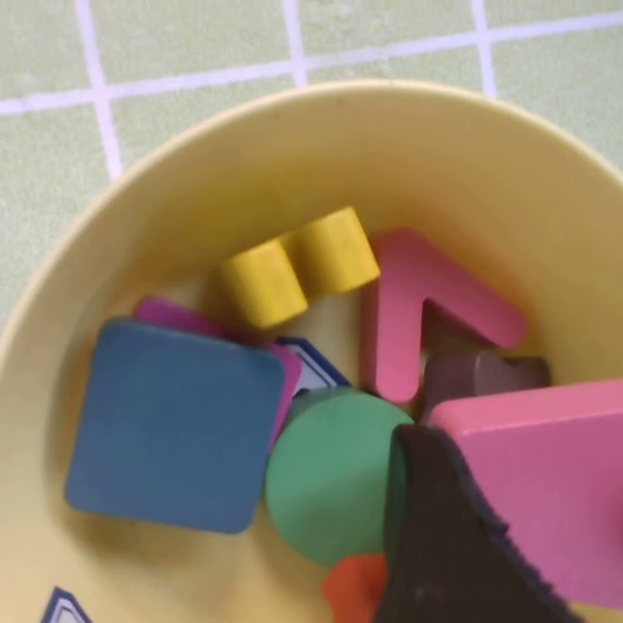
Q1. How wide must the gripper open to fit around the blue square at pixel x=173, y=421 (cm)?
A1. About 3.1 cm.

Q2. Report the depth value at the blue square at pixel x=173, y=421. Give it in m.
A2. About 0.129 m.

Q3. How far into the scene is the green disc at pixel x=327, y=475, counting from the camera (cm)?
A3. About 14.5 cm.

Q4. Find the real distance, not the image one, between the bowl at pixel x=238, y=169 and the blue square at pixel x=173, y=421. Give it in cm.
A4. About 4.2 cm.

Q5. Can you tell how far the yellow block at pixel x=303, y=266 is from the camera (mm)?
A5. About 129 mm.

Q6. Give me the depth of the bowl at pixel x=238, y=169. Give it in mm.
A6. About 123 mm.

